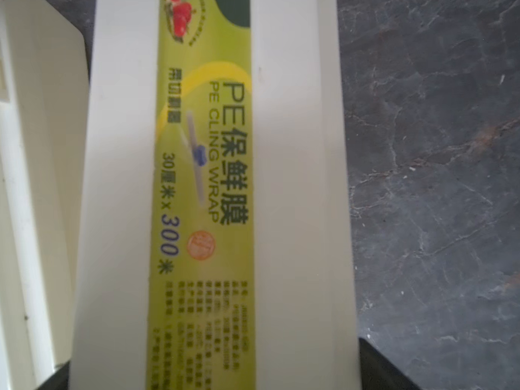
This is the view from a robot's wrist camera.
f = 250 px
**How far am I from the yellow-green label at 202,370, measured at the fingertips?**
I estimate 3.1 centimetres.

